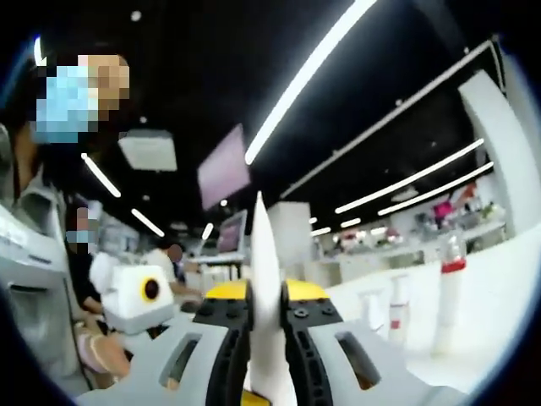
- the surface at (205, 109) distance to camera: 2.2 m
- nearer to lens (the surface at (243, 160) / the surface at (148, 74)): the surface at (243, 160)
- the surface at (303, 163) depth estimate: 3.7 m
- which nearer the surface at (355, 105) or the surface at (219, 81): the surface at (219, 81)
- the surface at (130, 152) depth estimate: 2.2 m
